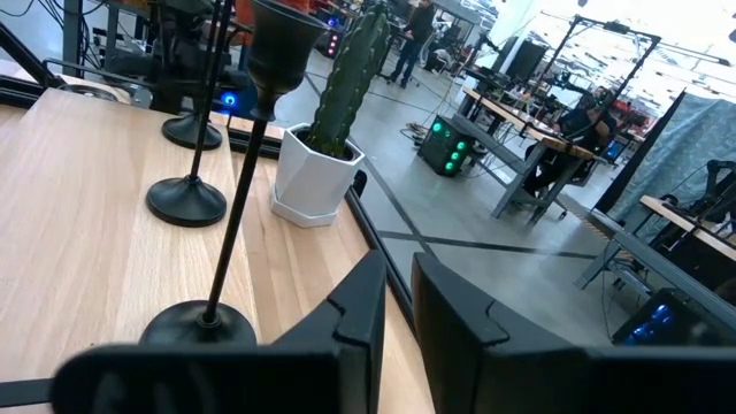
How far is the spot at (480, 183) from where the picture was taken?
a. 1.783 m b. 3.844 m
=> b.
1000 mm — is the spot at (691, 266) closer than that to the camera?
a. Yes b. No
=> b.
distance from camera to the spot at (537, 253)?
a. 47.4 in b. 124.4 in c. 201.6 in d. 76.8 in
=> b.
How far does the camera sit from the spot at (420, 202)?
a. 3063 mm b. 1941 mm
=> a.
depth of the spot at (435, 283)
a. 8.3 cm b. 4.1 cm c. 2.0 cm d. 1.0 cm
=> a.
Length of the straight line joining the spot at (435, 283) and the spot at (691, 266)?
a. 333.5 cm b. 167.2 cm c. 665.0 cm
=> a.
